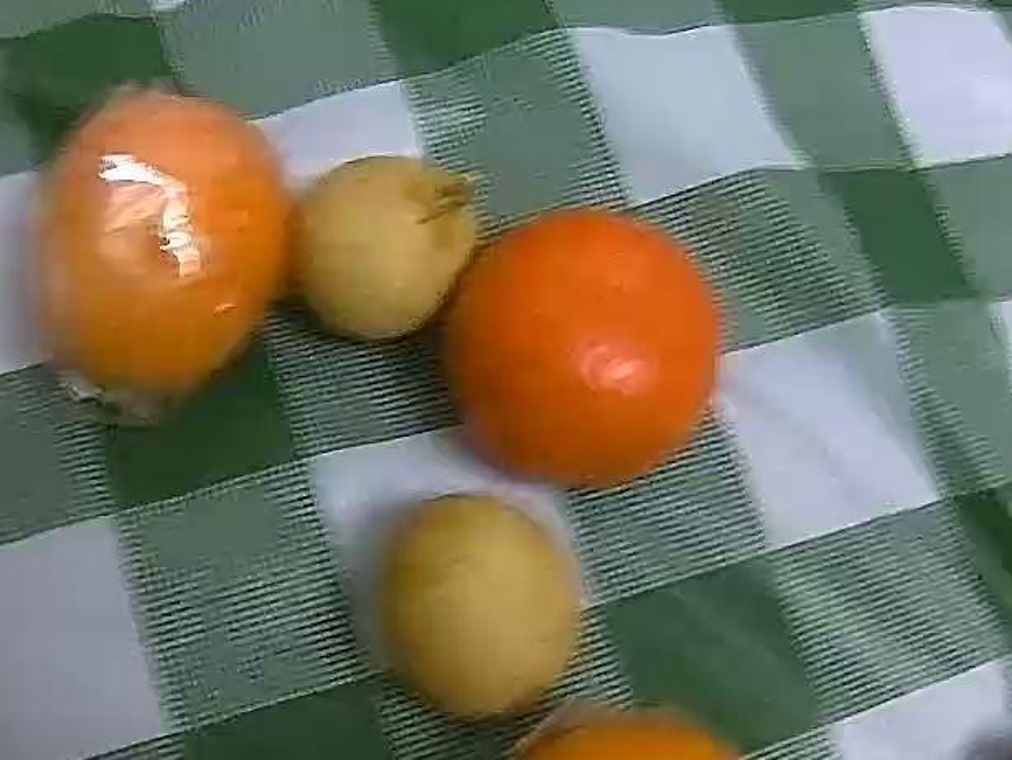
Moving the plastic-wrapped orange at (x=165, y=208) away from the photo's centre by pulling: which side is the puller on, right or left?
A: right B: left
B
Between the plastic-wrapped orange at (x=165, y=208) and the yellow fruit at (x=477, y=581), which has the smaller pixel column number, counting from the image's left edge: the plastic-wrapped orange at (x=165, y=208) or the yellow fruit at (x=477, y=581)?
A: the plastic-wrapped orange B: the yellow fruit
A
